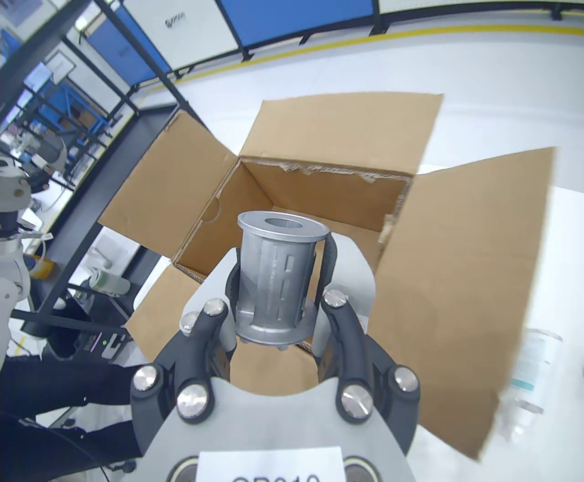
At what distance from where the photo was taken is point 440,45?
4.515 ft

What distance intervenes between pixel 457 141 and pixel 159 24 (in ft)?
10.51

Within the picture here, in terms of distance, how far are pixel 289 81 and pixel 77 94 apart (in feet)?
8.40

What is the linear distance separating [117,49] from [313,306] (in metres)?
3.99

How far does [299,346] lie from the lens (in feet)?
0.75

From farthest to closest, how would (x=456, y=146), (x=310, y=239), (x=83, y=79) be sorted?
(x=83, y=79) > (x=456, y=146) > (x=310, y=239)

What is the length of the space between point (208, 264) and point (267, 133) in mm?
271

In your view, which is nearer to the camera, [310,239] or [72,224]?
[310,239]

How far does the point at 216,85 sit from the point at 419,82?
2060 millimetres

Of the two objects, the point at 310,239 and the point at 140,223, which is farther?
the point at 140,223

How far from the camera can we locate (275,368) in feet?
0.72

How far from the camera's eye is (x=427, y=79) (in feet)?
4.30

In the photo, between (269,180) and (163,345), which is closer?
(163,345)

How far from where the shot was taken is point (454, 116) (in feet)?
3.73

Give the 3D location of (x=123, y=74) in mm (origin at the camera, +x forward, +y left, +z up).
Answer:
(2811, 2250, 2259)

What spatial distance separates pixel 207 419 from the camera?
0.176 ft

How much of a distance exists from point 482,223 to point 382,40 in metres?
2.26

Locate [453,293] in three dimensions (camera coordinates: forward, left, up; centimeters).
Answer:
(15.4, -11.9, -3.9)

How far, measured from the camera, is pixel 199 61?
8.321 feet

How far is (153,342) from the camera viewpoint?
28.9cm

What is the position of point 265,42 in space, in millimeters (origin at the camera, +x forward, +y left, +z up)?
(2148, 226, 2021)

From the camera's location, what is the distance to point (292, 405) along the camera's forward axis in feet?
0.19

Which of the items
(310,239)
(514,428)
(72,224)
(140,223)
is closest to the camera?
(310,239)
